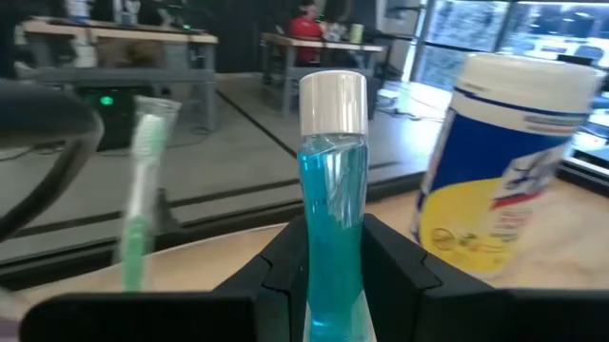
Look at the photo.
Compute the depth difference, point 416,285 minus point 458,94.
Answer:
roughly -0.7 ft
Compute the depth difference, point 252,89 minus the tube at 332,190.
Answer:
roughly 15.6 ft
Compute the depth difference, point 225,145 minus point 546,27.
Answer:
roughly -3.5 ft
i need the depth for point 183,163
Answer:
roughly 8.0 ft
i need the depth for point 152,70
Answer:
roughly 8.6 ft
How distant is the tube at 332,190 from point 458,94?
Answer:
roughly 0.8 ft
